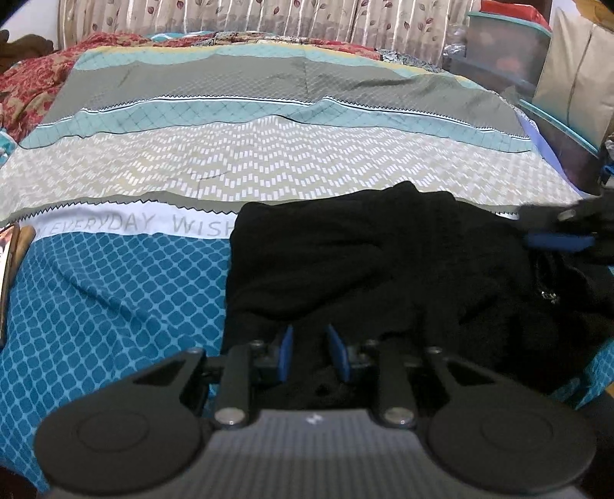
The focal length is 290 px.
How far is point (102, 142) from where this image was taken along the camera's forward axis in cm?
36.8

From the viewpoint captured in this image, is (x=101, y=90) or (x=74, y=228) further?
(x=101, y=90)

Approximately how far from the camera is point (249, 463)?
1.74 inches

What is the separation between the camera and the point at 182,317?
17.1cm

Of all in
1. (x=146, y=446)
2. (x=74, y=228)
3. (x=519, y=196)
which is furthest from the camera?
(x=519, y=196)

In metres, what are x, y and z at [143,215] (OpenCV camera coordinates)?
(-0.156, -0.043, 0.224)

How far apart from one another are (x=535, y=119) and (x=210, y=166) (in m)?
0.99

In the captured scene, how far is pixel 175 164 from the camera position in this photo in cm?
31.2

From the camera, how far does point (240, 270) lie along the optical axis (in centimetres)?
17.3

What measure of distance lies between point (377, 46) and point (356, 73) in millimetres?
776

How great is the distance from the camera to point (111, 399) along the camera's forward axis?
0.05 m

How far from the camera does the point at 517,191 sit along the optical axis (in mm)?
392

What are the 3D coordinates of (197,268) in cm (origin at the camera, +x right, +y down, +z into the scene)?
(-8.8, 0.5, 20.2)

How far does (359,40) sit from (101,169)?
1.29 meters

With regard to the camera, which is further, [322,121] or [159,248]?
[322,121]

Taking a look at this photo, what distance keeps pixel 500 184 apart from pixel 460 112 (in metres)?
0.33

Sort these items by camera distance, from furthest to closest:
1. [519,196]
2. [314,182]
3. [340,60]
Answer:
[340,60], [519,196], [314,182]

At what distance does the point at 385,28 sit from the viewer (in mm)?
986

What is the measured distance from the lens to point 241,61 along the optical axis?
549 millimetres

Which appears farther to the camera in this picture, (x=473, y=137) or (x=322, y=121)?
(x=473, y=137)

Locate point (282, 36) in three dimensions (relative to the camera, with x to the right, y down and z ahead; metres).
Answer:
(-0.117, -0.819, 0.795)

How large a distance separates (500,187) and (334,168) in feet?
0.94

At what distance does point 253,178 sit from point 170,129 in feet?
0.80
